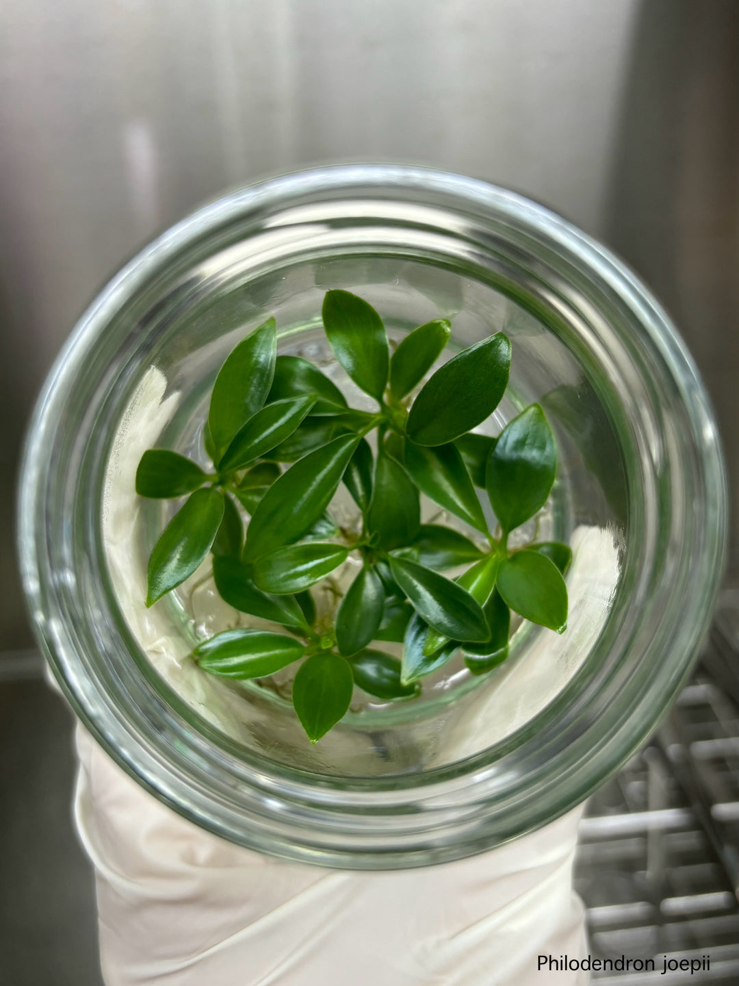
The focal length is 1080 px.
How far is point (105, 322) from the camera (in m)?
0.135
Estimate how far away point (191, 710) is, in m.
0.142
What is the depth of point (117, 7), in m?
0.197
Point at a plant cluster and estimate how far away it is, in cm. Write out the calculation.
Position in the image: (392, 544)
Edges: (156, 544), (550, 488)
Size in pixels = √((550 − 156)² + (544 − 488)²) = 398 px
Physical size ≈ 5.0 cm
Depth = focal length × physical size ÷ size in pixels = 1080 × 5.0 ÷ 398 = 13.6 cm
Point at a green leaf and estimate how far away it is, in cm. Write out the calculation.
Position in the image: (242, 383)
Edges: (214, 446), (273, 318)
Size in pixels = √((273 − 214)² + (446 − 318)²) = 141 px
Physical size ≈ 1.7 cm
Depth = focal length × physical size ÷ size in pixels = 1080 × 1.7 ÷ 141 = 13.0 cm
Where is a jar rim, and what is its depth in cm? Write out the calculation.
Position in the image: (432, 791)
Edges: (275, 850), (516, 194)
Size in pixels = √((516 − 275)² + (850 − 194)²) = 699 px
Physical size ≈ 8.7 cm
Depth = focal length × physical size ÷ size in pixels = 1080 × 8.7 ÷ 699 = 13.4 cm
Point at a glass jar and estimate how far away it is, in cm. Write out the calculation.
Position in the image: (596, 506)
Edges: (113, 752), (640, 284)
Size in pixels = √((640 − 113)² + (752 − 284)²) = 705 px
Physical size ≈ 9.1 cm
Depth = focal length × physical size ÷ size in pixels = 1080 × 9.1 ÷ 705 = 13.9 cm
